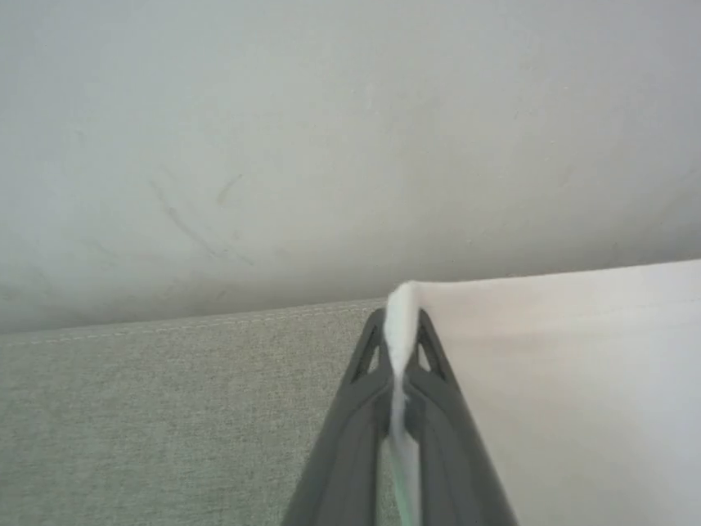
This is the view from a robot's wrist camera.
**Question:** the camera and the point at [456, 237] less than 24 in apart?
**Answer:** Yes

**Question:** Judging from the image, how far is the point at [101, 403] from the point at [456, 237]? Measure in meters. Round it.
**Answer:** 0.24 m or so.

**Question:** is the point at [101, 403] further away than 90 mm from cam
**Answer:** Yes

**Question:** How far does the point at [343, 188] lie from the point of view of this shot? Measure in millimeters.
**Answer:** About 271 mm.

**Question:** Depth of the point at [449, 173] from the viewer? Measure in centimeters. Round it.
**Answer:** It's about 26 cm away.

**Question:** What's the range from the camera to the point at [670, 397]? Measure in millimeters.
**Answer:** About 171 mm.

